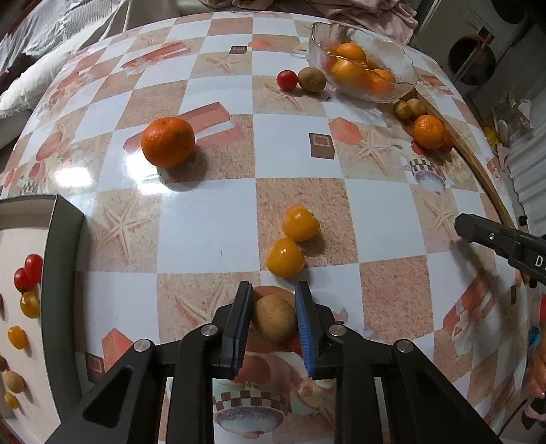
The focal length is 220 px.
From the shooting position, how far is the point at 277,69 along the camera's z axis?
0.199 meters

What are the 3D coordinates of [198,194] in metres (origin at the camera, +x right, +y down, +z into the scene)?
(-0.050, -0.019, 0.143)

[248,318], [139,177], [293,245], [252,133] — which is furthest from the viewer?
[252,133]

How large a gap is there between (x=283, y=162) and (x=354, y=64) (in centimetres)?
10.9

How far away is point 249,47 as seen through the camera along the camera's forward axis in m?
0.213

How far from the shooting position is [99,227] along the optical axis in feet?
0.418

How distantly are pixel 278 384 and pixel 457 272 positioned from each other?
0.174 metres

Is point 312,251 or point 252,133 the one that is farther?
point 252,133

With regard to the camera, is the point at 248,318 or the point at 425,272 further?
the point at 425,272

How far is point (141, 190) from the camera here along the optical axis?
0.140 meters

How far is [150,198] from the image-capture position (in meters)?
0.139

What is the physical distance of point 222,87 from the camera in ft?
0.592

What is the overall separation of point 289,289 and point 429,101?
31.4cm

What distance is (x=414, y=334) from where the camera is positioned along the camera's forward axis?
12.4 cm

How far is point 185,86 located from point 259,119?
0.092 metres

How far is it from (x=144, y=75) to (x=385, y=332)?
0.340m

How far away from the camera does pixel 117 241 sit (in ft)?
0.414

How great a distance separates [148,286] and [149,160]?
82mm

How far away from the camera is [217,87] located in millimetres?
180

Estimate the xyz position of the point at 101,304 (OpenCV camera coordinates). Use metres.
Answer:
(-0.117, 0.055, 0.110)

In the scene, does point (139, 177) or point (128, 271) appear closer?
point (128, 271)

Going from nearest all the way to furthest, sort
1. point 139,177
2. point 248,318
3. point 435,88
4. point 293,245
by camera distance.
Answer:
point 248,318, point 293,245, point 139,177, point 435,88

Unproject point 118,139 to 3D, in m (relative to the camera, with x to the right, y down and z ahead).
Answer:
(-0.136, -0.074, 0.153)
